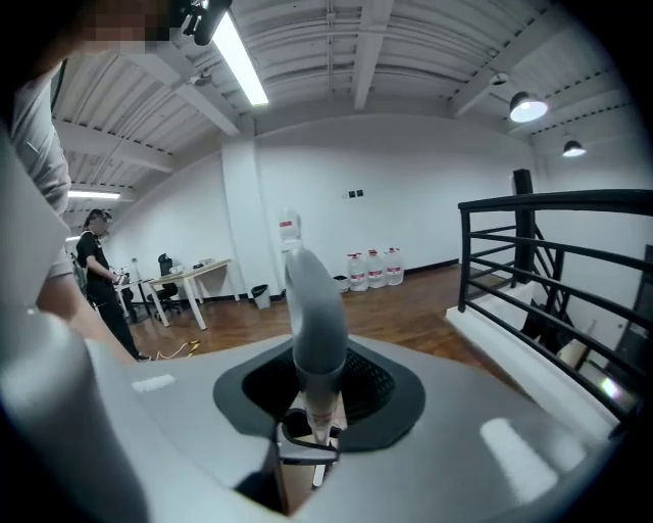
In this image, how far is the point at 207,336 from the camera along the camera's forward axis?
57.44 inches

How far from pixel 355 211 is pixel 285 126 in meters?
1.774

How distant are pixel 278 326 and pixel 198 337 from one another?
1023 mm

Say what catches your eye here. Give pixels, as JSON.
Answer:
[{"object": "grey handle", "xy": [313, 318]}, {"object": "person", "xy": [101, 276]}]

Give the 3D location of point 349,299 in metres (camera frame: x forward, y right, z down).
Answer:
(1.975, 0.367, 0.563)

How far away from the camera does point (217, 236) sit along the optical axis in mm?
2326

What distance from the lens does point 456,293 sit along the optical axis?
58.09 inches

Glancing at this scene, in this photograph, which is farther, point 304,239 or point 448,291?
point 304,239

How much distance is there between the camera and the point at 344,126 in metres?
1.944

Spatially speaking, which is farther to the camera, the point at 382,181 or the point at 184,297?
the point at 184,297

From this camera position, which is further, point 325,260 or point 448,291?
point 325,260

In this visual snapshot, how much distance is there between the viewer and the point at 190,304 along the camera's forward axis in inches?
97.44

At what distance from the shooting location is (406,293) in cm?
179.5

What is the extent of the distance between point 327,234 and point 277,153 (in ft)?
4.885

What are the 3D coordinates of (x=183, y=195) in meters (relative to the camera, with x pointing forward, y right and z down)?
(2.189, -2.584, -1.149)

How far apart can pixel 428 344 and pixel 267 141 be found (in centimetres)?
318.7

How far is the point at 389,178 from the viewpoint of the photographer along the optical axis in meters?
2.097

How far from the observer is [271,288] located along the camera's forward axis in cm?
224.3
